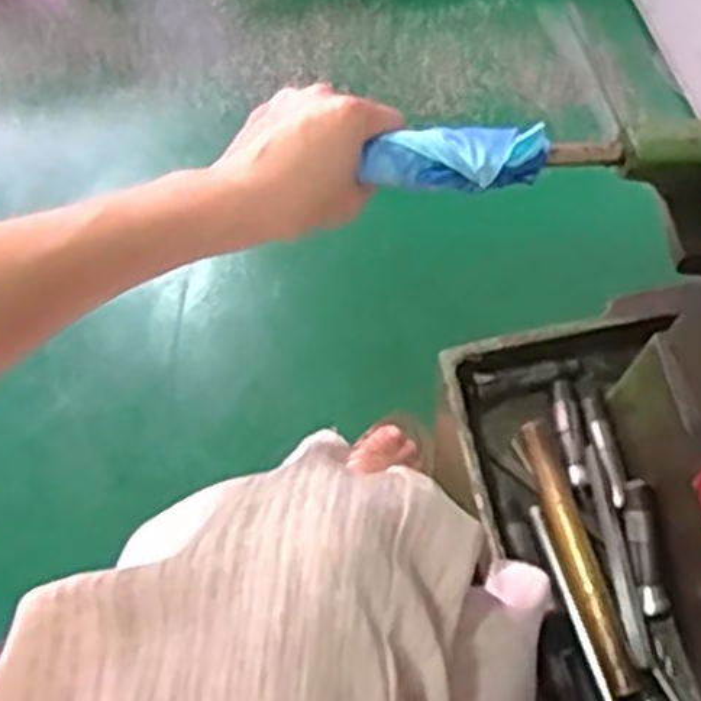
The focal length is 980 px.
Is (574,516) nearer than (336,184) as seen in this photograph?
No

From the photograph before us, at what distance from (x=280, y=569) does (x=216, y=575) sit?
26 millimetres

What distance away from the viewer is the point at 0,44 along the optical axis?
1727mm

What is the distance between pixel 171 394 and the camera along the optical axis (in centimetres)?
151.9

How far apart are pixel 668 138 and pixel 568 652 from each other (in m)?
0.317

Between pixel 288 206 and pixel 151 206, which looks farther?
pixel 288 206

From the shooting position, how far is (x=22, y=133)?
1777mm

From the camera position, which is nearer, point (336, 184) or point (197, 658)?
point (197, 658)

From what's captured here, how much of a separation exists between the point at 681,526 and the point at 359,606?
11.12 inches

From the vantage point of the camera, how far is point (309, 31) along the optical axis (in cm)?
179.8

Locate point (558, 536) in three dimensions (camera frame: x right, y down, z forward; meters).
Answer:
(0.127, 0.111, 0.621)

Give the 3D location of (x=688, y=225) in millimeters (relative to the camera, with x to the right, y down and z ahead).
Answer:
(172, -64, 495)

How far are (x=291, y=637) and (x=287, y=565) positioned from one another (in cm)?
2.7

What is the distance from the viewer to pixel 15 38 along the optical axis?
1.707 metres

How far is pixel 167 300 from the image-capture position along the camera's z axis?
4.828 ft

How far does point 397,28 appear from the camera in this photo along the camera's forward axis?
1.774m

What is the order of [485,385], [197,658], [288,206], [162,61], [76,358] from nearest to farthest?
[197,658], [288,206], [485,385], [76,358], [162,61]

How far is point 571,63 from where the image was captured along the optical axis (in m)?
1.696

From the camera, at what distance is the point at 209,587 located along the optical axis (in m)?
0.405

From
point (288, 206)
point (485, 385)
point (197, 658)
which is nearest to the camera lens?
point (197, 658)

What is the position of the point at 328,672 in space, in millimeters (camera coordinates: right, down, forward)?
(-8, 118, 388)

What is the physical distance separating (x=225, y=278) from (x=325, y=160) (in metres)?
1.037

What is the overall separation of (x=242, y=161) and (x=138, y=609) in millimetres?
199
